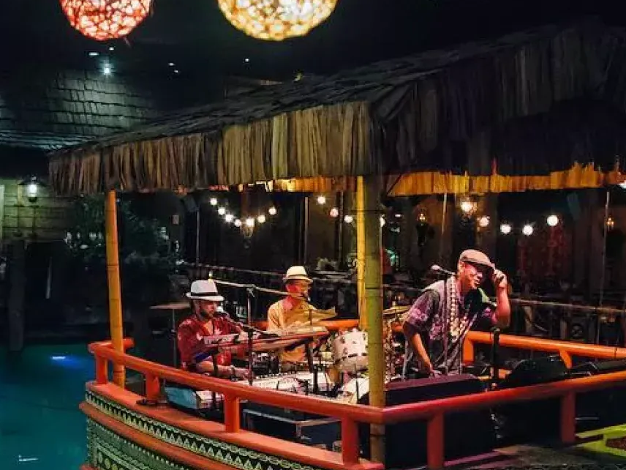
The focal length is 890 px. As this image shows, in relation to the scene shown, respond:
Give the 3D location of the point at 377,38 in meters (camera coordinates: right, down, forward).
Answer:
(1.28, -4.05, 18.99)

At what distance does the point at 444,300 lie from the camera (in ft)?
24.5

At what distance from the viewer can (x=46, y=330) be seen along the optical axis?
62.2 feet

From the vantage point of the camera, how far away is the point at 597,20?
6.31m

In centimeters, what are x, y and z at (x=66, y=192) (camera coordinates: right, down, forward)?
(-248, -43, 876)

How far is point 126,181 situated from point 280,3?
4.58 m

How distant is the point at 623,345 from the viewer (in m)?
12.4

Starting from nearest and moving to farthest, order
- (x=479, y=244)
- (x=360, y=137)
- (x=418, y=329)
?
(x=360, y=137) → (x=418, y=329) → (x=479, y=244)

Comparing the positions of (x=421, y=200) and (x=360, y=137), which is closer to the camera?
(x=360, y=137)

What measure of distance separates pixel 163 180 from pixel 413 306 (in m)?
2.33

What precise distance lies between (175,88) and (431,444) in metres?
18.9

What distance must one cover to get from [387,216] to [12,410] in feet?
41.0

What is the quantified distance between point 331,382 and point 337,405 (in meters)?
2.56

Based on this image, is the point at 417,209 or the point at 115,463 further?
the point at 417,209

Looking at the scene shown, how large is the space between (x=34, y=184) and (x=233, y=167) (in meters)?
17.6

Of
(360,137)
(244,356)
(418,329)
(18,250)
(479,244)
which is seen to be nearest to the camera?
(360,137)

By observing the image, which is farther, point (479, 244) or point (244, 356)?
point (479, 244)

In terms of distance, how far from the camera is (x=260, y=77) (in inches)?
944

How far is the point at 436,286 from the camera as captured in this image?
24.4 ft

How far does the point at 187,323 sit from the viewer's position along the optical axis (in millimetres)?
8201

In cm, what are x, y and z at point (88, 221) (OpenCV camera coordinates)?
(-617, -39, 2395)

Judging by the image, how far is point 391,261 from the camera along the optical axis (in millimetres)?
23296

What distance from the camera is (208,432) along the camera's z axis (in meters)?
6.50
